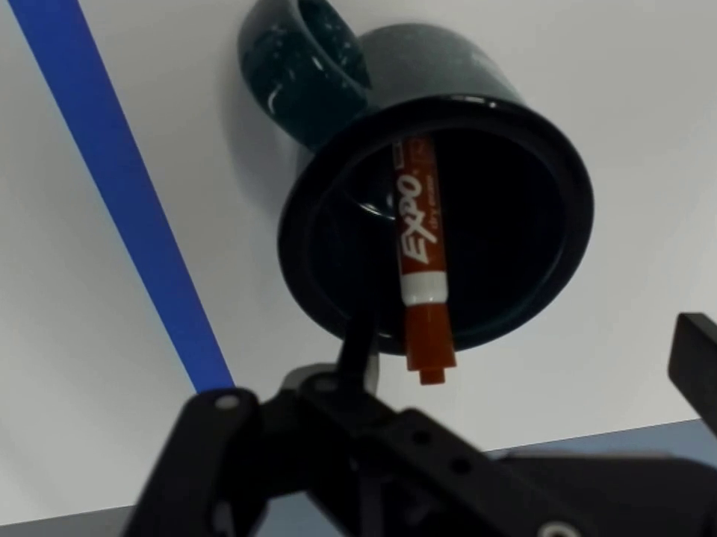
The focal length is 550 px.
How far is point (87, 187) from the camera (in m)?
0.252
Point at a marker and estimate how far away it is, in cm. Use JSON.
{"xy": [422, 223], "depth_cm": 19.4}
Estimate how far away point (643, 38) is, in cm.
24.0
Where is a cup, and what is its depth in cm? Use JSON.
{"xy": [431, 64], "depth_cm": 17.5}
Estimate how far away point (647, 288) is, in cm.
33.6
